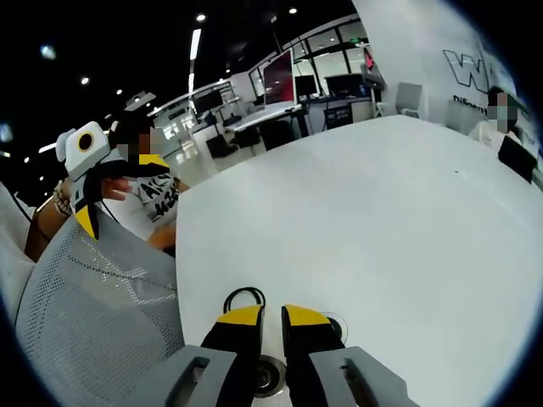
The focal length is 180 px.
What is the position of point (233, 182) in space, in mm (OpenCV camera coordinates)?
(-99, -81, 435)

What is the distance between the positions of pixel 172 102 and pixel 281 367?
586.4 centimetres

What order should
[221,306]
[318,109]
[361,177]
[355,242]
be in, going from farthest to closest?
[318,109], [361,177], [355,242], [221,306]

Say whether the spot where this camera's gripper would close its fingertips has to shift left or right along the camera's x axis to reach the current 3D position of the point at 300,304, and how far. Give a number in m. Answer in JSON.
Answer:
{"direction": "right", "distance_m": 0.024}

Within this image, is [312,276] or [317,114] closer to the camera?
[312,276]

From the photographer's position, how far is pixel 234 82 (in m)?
4.274

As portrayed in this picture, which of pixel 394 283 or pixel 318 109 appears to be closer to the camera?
pixel 394 283

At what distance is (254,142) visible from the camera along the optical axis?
3.373 metres

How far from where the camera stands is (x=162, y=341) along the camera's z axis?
0.148 m

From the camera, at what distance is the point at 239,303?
0.180 metres

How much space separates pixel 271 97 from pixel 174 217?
2.267ft

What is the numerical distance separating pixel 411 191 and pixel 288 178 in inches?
9.79

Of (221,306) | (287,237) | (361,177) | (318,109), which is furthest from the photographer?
(318,109)

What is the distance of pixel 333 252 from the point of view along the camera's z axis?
0.669ft

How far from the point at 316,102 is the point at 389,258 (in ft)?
6.754

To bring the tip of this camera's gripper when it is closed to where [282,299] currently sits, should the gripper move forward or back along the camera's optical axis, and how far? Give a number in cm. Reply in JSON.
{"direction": "forward", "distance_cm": 4.8}

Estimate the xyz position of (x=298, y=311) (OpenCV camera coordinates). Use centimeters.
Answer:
(1.5, 5.7, 9.4)

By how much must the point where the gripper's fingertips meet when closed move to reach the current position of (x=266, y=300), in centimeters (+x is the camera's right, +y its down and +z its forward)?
(-1.1, 2.9, 5.1)

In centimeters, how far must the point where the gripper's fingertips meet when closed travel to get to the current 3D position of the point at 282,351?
6.2

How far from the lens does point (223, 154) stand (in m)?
3.593

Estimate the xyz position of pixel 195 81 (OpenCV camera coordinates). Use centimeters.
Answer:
(-217.3, -373.4, 363.3)

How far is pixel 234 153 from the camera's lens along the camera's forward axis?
3523 millimetres

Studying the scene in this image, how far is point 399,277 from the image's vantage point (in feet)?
0.491

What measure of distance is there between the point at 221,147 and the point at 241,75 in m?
2.931

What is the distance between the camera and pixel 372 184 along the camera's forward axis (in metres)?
0.287

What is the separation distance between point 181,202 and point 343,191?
1.309ft

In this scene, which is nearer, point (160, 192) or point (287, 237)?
point (287, 237)
